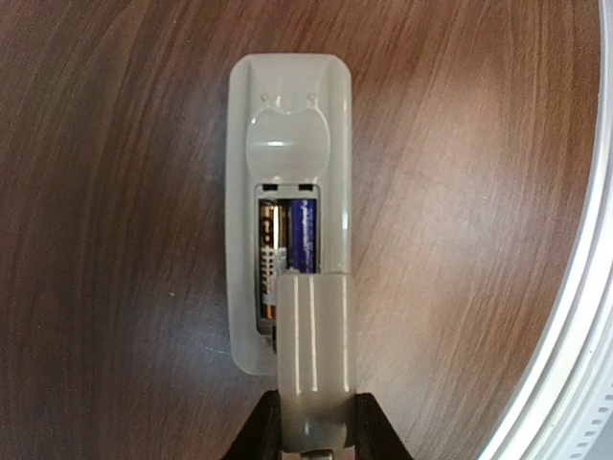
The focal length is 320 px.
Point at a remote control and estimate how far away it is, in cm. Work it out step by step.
Pixel: (286, 106)
Edges: (225, 214), (350, 214)
Size in the image = 350 - 225 = 125 px
True size: about 4.7 cm
Depth = focal length * true size / size in the image = 320 * 4.7 / 125 = 12.0 cm
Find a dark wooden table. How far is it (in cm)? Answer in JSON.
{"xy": [106, 192], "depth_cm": 13.1}
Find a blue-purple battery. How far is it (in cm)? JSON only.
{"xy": [306, 235], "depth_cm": 11.5}
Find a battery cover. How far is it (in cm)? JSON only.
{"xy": [314, 355], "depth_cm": 8.8}
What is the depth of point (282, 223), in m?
0.12
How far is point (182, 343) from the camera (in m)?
0.14
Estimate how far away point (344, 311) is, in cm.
9.1
